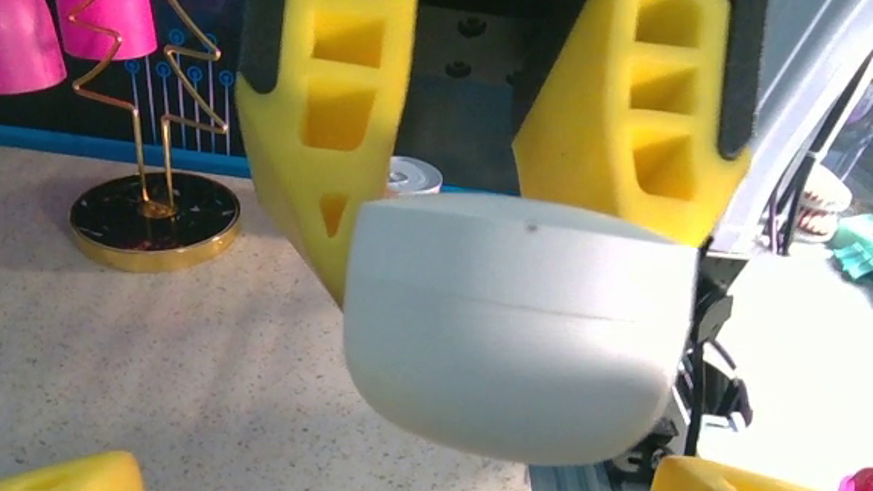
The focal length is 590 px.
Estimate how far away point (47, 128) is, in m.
0.729
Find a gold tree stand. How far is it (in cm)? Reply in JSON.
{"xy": [140, 222], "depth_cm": 54.6}
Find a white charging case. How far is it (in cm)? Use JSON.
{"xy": [516, 326], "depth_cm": 5.3}
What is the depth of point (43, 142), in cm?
72.2
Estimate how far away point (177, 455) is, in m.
0.376
